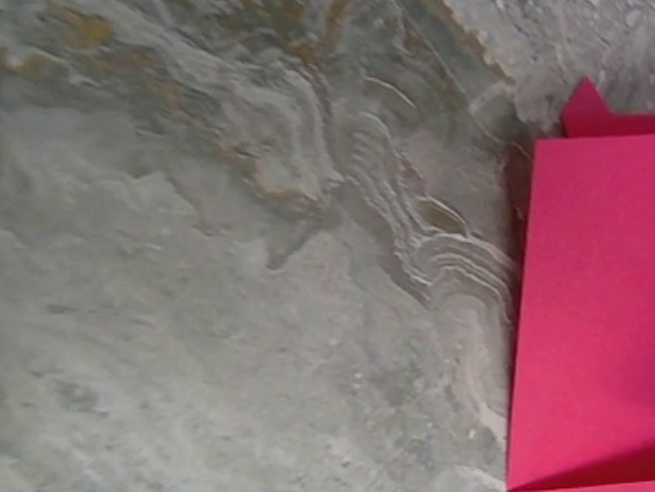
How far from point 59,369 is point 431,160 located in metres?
0.086

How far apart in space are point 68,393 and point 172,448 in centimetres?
2.3

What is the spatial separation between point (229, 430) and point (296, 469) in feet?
0.064

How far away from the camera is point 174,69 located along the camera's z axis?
4.89 inches

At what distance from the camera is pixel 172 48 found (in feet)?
0.405

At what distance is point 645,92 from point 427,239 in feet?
0.267

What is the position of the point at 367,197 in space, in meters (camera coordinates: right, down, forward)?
(0.008, -0.010, 0.147)

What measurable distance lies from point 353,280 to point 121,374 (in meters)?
0.051

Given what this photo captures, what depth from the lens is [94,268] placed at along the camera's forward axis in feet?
0.399

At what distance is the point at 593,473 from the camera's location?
0.189m

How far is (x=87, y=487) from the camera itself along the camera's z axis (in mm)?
126

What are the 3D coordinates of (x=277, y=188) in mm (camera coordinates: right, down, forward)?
(-10, -11, 137)

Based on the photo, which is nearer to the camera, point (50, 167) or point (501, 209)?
point (50, 167)

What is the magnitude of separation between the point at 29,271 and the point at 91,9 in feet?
0.142

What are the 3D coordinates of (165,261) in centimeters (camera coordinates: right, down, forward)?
(-2.9, 0.3, 12.8)

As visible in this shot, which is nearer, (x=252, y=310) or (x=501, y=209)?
(x=252, y=310)

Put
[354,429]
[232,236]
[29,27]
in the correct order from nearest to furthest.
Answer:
[29,27]
[232,236]
[354,429]

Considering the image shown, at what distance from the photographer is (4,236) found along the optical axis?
114 millimetres

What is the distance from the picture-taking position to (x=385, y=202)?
0.149 meters

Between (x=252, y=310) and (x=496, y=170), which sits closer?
(x=252, y=310)

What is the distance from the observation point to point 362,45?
14.2 cm

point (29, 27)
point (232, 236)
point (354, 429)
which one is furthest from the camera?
point (354, 429)

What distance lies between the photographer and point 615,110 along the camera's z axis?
18.2 cm
